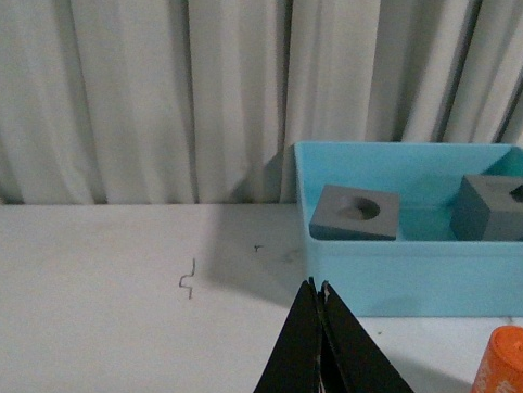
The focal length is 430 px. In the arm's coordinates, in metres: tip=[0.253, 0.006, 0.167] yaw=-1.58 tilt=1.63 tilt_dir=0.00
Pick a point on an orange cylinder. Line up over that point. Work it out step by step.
Orange cylinder: pixel (512, 383)
Where the gripper would land: below the image
Gap right in the image ≈ 0.176 m
Gap up in the image ≈ 0.135 m
Image right, in the arm's axes = (cos(yaw), sin(yaw)) = (cos(-1.58), sin(-1.58)) = (-0.009, -1.000)
Image up, in the arm's axes = (-sin(yaw), cos(yaw)) = (1.000, -0.009)
Move = gap right · image right + gap up · image up = 0.176 · (-0.009, -1.000) + 0.135 · (1.000, -0.009) = (0.133, -0.177) m
Goal = tip + move = (0.253, 0.006) + (0.133, -0.177) = (0.386, -0.171) m
Length of the move = √(0.133² + (-0.177)²) = 0.221 m
Lined up to begin with (within 0.02 m)? 0.221 ≥ 0.02, so no
